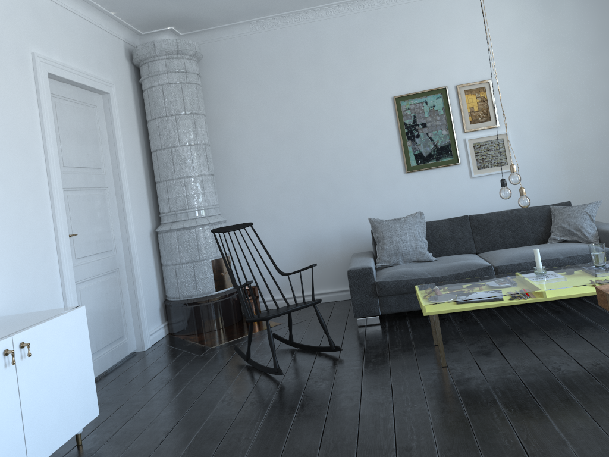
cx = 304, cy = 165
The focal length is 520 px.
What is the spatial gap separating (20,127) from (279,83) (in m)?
2.79

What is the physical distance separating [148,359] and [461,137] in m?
3.64

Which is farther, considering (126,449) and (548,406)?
(126,449)

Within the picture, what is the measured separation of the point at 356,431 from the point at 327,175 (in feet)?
10.8

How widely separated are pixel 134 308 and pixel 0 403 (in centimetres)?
248

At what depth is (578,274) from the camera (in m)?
10.1

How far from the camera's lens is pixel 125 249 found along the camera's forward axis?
15.5 ft

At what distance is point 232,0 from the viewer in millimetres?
5019

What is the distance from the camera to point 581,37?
528 centimetres

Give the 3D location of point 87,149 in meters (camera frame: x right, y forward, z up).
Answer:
(-1.83, 4.41, 0.14)

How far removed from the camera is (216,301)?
5068mm

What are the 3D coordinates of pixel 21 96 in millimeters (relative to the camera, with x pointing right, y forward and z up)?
(-1942, 3590, 475)

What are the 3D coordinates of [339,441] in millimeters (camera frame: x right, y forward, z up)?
(164, 2433, -1280)

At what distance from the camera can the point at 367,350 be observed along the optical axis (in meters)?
3.70

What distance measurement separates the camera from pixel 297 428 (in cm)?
265

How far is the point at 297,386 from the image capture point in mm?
3222

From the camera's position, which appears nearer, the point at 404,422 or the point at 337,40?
the point at 404,422

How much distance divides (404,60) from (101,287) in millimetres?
3639

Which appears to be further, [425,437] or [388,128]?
[388,128]

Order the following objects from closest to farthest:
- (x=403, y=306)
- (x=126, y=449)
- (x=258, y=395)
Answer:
(x=126, y=449) < (x=258, y=395) < (x=403, y=306)

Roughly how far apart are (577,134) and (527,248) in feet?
4.74

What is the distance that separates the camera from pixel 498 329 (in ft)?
12.2

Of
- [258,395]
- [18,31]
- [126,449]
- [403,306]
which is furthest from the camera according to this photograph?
[403,306]
